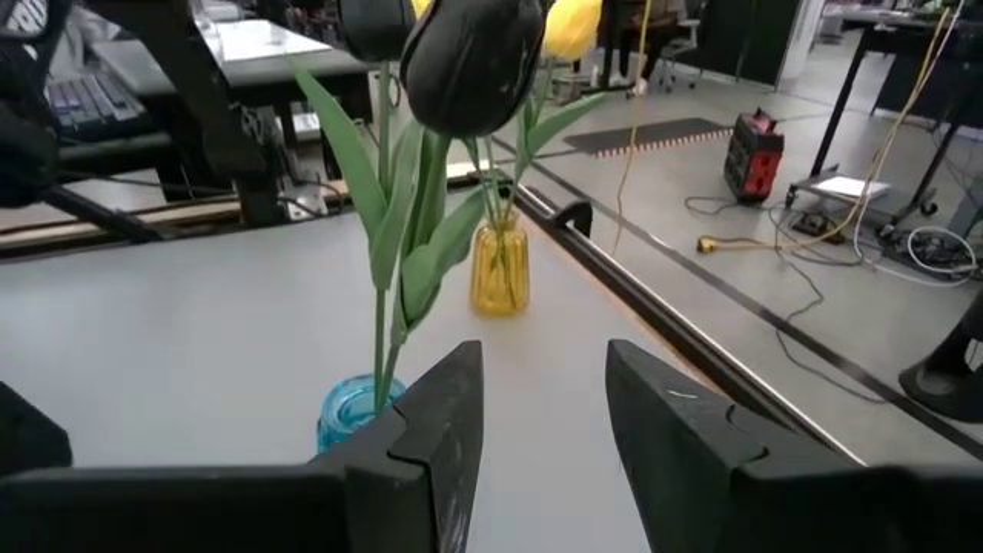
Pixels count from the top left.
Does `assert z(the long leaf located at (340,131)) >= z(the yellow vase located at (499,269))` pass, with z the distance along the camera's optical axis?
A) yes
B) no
B

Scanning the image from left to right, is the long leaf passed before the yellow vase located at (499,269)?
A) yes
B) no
A

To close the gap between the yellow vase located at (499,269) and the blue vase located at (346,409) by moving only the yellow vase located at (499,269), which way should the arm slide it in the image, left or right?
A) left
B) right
A

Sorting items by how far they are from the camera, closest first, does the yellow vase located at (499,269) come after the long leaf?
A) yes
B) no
A

